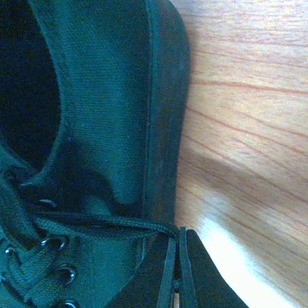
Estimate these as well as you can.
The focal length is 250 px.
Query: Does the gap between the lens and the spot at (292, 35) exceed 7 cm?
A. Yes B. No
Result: A.
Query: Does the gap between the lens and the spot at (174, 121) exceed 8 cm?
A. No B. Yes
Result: B.
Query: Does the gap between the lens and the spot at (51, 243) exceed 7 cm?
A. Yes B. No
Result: A.
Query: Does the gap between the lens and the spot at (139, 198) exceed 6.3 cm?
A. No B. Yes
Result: B.
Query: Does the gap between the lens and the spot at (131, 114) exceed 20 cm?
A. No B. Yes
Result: A.
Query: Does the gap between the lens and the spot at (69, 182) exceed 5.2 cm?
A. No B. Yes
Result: B.
